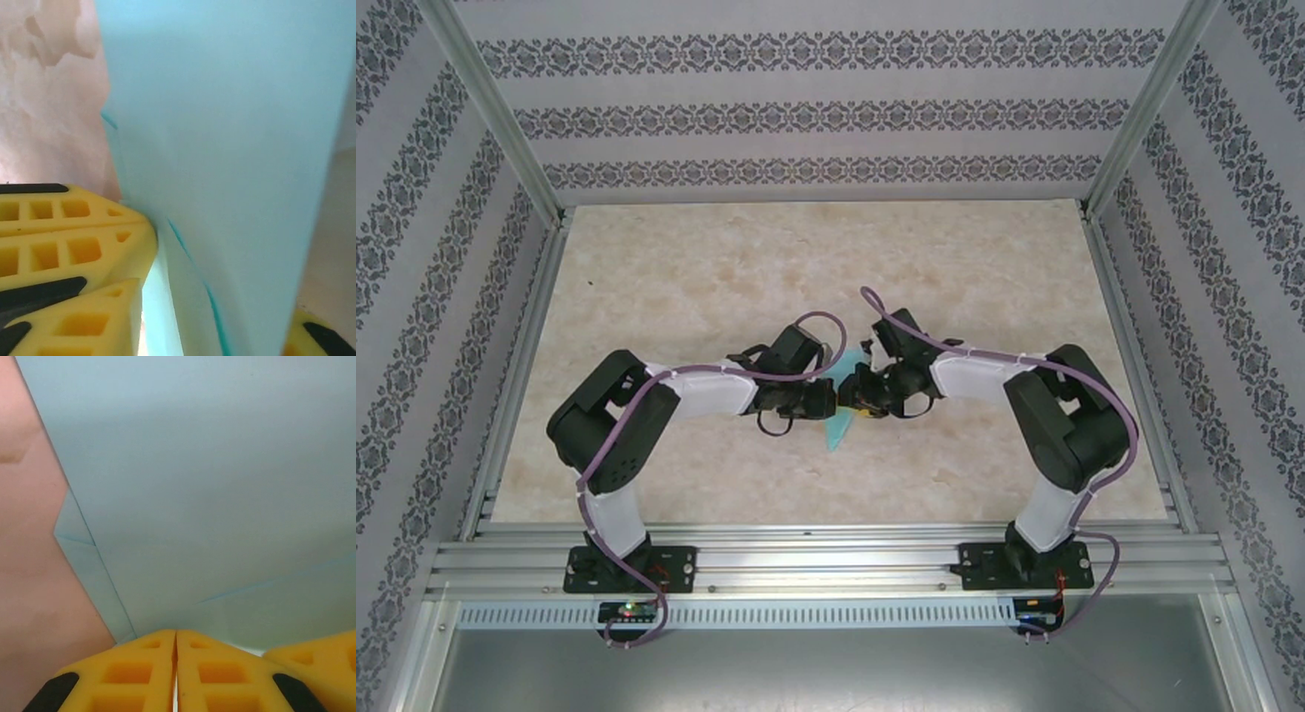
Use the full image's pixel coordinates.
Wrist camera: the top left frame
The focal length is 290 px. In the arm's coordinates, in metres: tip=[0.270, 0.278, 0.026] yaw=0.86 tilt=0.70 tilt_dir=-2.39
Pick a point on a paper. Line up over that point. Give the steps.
Paper: pixel (240, 134)
Going straight down, the gripper lands at: (193, 269)
Offset right in the image ≈ 0.013 m
Offset up in the image ≈ 0.051 m
Image right, in the arm's axes = (cos(yaw), sin(yaw)) = (cos(0.86), sin(0.86)) = (0.652, 0.758)
Image up, in the arm's axes = (-sin(yaw), cos(yaw)) = (-0.758, 0.652)
Move = offset right * image right + offset up * image up = 0.013 * (0.652, 0.758) + 0.051 * (-0.758, 0.652) = (-0.030, 0.043) m
Goal = tip + move = (0.270, 0.278) + (-0.030, 0.043) = (0.240, 0.321) m
Length of the move = sqrt((-0.030)^2 + 0.043^2) = 0.052 m
Lined up before moving (within 0.02 m)? 0.052 >= 0.02, so no
